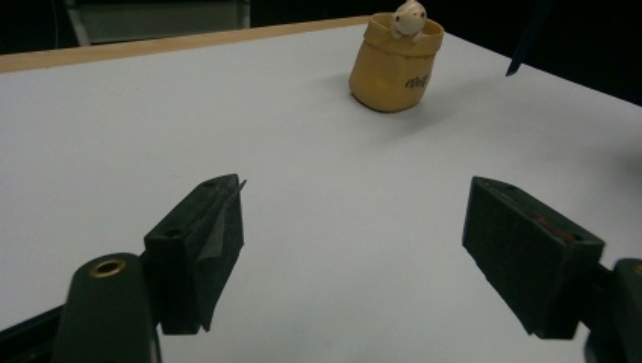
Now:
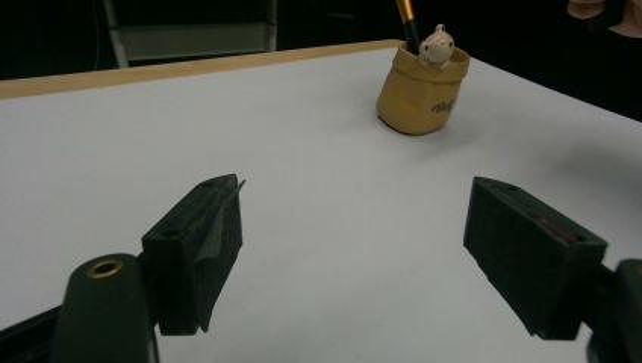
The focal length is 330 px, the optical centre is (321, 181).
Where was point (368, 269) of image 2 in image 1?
[340, 254]
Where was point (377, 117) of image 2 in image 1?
[350, 94]
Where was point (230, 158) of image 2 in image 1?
[193, 141]
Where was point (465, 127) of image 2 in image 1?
[441, 104]
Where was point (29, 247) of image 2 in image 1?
out of view
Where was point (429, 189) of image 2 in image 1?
[403, 168]
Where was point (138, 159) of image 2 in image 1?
[90, 146]
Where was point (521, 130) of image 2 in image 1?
[496, 106]
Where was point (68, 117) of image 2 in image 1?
[8, 101]
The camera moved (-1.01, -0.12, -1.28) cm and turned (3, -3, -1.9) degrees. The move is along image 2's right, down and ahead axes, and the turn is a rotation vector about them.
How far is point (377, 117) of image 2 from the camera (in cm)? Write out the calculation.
In image 1: (350, 94)
Lens distortion: small
Without the rotation = (350, 94) rotated by (-3, 3, 1.9) degrees = (370, 113)
Parallax in x = 370 − 377 = -7 px, too small to triangulate
Depth by eye ≈ 37.8 cm
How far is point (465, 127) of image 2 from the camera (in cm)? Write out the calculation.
In image 1: (441, 104)
Lens distortion: small
Without the rotation = (441, 104) rotated by (-3, 3, 1.9) degrees = (462, 125)
Parallax in x = 462 − 465 = -3 px, too small to triangulate
Depth by eye ≈ 38.5 cm
